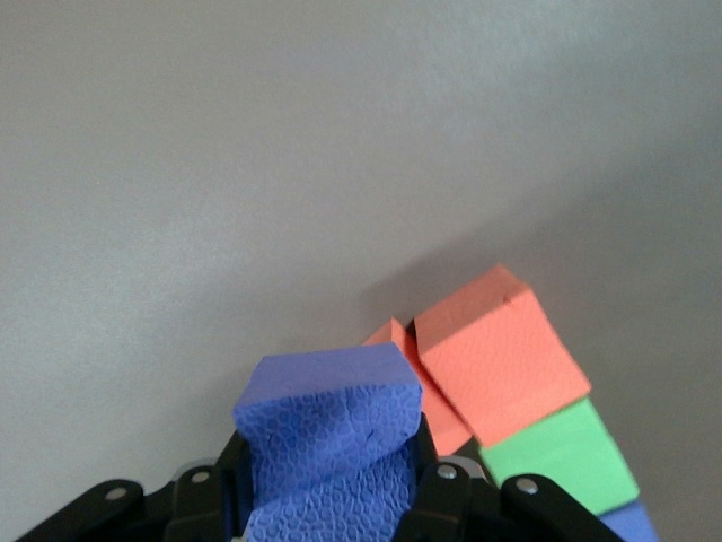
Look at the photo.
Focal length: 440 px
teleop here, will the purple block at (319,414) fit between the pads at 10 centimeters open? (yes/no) Yes.
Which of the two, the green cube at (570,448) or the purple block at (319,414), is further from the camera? The green cube, I'd say.
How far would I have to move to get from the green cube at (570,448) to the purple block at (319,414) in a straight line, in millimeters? I'd say 147 millimeters.
